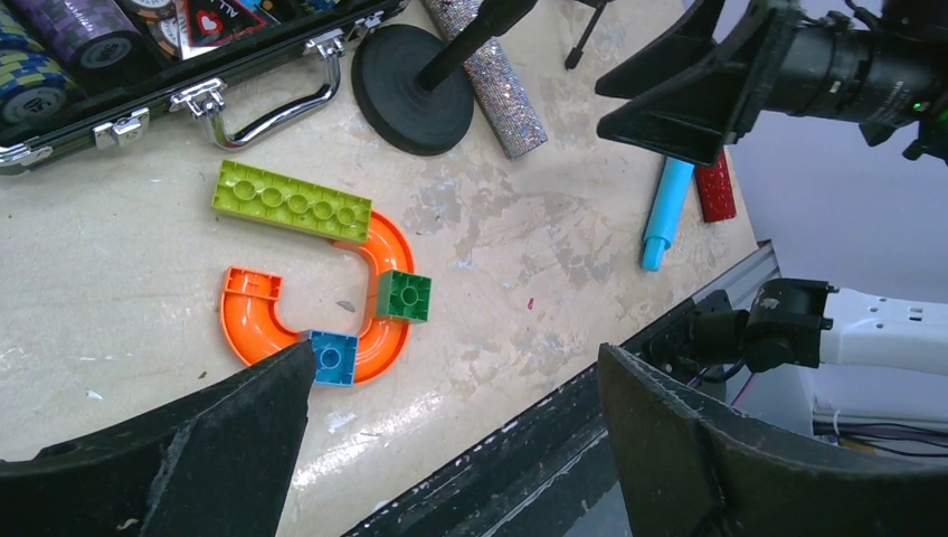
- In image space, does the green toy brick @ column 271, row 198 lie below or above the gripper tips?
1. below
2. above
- 2
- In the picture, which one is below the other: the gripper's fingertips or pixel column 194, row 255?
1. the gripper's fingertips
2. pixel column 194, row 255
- 1
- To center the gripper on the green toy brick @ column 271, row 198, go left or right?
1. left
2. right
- 1
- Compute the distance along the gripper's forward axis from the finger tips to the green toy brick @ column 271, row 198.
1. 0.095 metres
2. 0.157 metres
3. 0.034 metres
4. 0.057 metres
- 2
